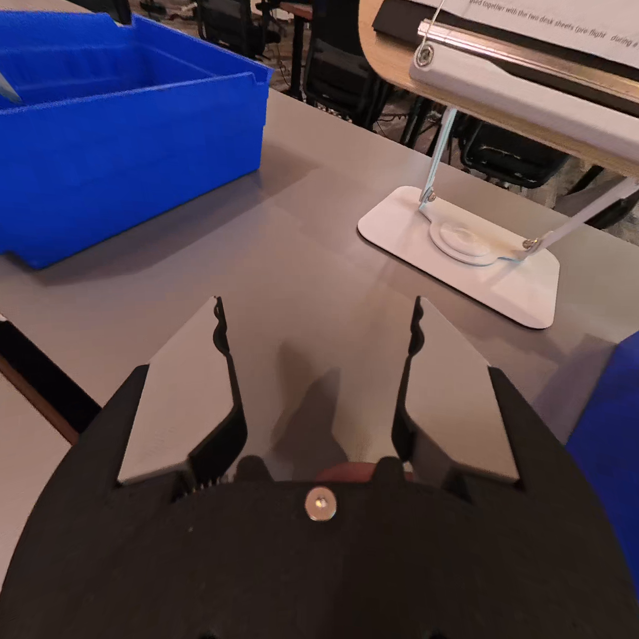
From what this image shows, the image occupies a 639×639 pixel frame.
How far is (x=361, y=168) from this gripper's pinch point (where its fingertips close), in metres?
0.34

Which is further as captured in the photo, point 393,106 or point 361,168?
point 393,106

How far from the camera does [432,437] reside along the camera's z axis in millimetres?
65

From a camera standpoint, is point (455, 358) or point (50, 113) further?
point (50, 113)

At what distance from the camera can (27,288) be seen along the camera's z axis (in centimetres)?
20.0

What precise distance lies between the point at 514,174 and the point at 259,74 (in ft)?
5.96

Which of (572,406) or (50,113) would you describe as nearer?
(50,113)

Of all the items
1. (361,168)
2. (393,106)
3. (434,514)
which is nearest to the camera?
(434,514)

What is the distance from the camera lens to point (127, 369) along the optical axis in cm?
17.7

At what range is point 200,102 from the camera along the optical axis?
0.771 feet

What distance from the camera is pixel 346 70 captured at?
1.63 m

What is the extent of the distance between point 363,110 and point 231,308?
205.7 centimetres

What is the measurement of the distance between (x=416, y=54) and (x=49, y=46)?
0.37 meters

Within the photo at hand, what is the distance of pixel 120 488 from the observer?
5.6cm

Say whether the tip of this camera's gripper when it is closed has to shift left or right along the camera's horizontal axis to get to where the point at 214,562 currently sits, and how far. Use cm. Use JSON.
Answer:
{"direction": "left", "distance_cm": 1.6}

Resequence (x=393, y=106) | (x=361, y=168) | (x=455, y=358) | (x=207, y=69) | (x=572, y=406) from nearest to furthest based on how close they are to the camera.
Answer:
(x=455, y=358)
(x=572, y=406)
(x=207, y=69)
(x=361, y=168)
(x=393, y=106)

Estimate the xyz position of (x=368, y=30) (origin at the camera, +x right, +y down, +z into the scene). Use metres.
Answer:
(0.039, -0.226, 0.210)

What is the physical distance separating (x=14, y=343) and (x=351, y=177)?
39.3cm

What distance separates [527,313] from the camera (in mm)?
269

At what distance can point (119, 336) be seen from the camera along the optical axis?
18.9 centimetres

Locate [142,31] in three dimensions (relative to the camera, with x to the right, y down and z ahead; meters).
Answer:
(-0.219, -0.356, 0.332)

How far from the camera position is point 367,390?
19.6 cm

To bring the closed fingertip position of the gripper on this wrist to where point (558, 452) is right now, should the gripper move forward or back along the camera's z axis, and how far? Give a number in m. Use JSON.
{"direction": "back", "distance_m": 0.090}

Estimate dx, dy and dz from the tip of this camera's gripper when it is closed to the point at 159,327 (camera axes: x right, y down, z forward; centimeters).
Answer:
(-11.8, 2.1, 4.6)

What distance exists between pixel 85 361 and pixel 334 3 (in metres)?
2.16

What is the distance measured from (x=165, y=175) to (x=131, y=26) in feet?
0.81

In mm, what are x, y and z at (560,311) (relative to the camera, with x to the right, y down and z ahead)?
(255, -8, 284)
